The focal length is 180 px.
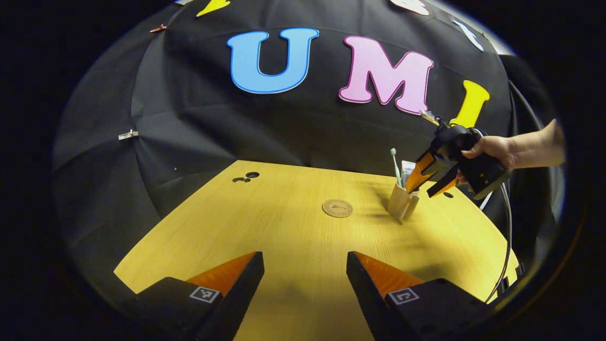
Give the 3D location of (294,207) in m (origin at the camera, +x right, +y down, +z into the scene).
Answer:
(-0.025, 0.117, 0.474)

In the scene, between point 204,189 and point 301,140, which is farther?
point 301,140

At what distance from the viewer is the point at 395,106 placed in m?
0.530

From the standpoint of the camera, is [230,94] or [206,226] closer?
[206,226]

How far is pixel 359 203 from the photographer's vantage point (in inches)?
20.03

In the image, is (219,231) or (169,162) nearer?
(219,231)

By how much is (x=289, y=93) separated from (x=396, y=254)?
62.3 cm

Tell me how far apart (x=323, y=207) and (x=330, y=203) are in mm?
32

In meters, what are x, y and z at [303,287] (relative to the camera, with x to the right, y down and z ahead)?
(-0.001, 0.229, 0.234)

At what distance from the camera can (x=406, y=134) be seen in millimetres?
583

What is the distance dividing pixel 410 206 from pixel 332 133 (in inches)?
16.00

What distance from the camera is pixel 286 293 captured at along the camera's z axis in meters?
0.219

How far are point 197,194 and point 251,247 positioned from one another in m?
0.296

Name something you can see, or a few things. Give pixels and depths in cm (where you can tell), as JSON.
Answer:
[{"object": "cable", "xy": [509, 229]}, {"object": "cup", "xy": [401, 203], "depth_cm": 41.6}, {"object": "desktop", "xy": [286, 235], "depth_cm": 36.4}]

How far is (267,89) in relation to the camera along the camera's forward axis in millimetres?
531

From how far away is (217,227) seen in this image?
1.182 feet

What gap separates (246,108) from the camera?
0.588 metres

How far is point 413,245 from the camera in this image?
1.053 ft
